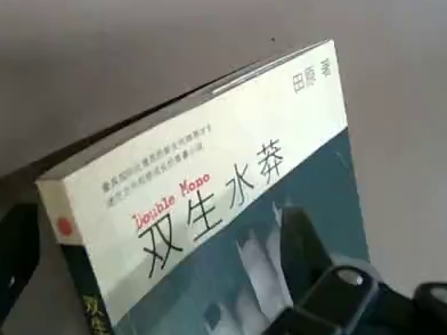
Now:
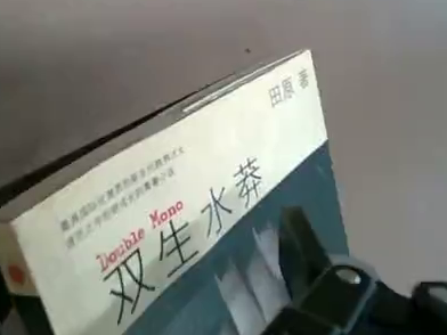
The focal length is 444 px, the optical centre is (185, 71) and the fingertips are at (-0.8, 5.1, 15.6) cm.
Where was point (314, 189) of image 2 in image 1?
[332, 173]
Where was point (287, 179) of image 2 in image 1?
[307, 161]
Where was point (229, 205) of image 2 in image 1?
[252, 181]
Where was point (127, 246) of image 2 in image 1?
[159, 210]
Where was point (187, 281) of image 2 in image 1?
[211, 246]
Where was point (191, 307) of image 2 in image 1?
[214, 269]
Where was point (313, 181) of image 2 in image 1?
[332, 165]
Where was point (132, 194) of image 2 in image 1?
[165, 164]
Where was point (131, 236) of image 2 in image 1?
[163, 201]
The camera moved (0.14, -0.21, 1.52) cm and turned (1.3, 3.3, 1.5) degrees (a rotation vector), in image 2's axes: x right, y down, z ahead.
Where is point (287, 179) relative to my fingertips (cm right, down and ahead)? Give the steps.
Match in image 1: (307, 161)
Lens distortion: small
Without the rotation = (307, 161) rotated by (-1.3, -3.3, -1.5) degrees = (283, 167)
Parallax in y = 167 - 179 = -12 px
Pixels from centre = 167 - 71 = 96 px
Depth = (focal length * move down - pixels from centre * move ahead) / parallax = (444 * (-0.21) - 96 * 1.52) / (-12) = (-93.24 - 145.92) / (-12) = -239.16 / (-12) = 19.9 cm
Right of the camera = (x - centre x) * depth / focal length = (287 - 185) * 19.9 / 444 = 4.6 cm
Down from the camera = (y - centre y) * depth / focal length = (179 - 71) * 19.9 / 444 = 4.8 cm
Offset = (right, down, depth) - fingertips = (4.6, 4.8, 19.9) - (-0.8, 5.1, 15.6) = (5.4, -0.3, 4.3) cm
Between the fingers? no
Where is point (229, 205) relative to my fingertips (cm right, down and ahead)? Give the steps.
Match in image 1: (252, 181)
Lens distortion: small
Without the rotation = (252, 181) rotated by (-1.3, -3.3, -1.5) degrees = (229, 189)
Parallax in y = 189 - 205 = -16 px
Pixels from centre = 189 - 71 = 118 px
Depth = (focal length * move down - pixels from centre * move ahead) / parallax = (444 * (-0.21) - 118 * 1.52) / (-16) = (-93.24 - 179.36) / (-16) = -272.6 / (-16) = 17.0 cm
Right of the camera = (x - centre x) * depth / focal length = (229 - 185) * 17.0 / 444 = 1.7 cm
Down from the camera = (y - centre y) * depth / focal length = (205 - 71) * 17.0 / 444 = 5.1 cm
Offset = (right, down, depth) - fingertips = (1.7, 5.1, 17.0) - (-0.8, 5.1, 15.6) = (2.5, 0.0, 1.4) cm
Between the fingers? maybe
